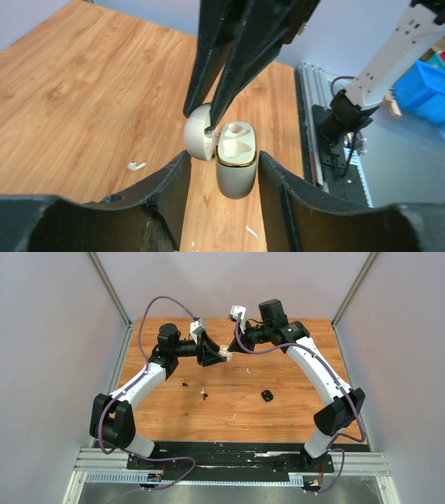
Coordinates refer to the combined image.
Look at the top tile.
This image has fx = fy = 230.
[request] Looking at this photo, what's the depth of the white charging case seen at column 236, row 178?
[reply] 12 cm.
[request] If you measured from the camera, how much farther would pixel column 168, row 23 be than pixel column 117, row 74?
[reply] 20 cm.
[request] what depth is pixel column 206, row 123 at
[reply] 13 cm.
[request] how far away is pixel column 348, row 87 from the camera in this shot
[reply] 48 cm.
